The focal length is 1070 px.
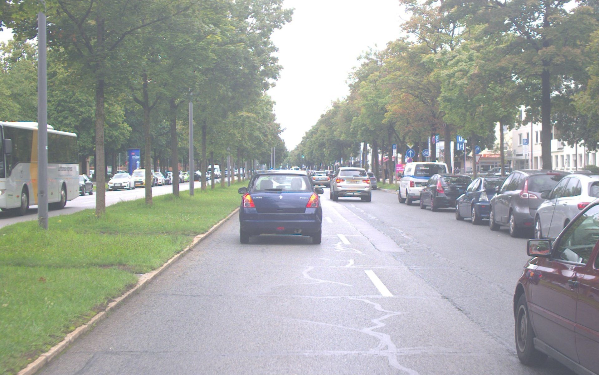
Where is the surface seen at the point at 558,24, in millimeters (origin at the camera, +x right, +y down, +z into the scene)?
(8162, -4954, 33461)

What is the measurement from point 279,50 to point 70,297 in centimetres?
2983

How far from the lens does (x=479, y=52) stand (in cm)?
4138

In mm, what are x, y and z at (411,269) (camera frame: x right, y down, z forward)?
(1756, 1316, 16459)

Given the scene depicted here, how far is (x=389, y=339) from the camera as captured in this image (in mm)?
9703

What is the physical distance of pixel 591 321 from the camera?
6.51m

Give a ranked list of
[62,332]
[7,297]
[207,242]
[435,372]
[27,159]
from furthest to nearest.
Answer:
[27,159] > [207,242] > [7,297] > [62,332] > [435,372]

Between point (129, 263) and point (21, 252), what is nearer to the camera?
point (129, 263)

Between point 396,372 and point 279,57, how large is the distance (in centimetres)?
3241

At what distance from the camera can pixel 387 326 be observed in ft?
34.9

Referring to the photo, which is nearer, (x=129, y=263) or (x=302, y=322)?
(x=302, y=322)

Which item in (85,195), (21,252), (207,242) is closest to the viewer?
(21,252)

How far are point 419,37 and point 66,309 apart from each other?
146 feet

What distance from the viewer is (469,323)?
10890 millimetres

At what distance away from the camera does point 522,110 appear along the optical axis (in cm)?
3902

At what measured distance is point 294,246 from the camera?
20972 millimetres

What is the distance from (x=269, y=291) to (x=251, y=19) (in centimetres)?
2662

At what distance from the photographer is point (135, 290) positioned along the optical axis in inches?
487

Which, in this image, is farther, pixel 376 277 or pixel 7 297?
pixel 376 277

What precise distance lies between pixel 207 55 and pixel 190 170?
9.75 m

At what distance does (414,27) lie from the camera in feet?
173

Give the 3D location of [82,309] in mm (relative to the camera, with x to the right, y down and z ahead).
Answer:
(-2052, 1187, 10205)

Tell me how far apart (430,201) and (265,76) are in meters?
9.04
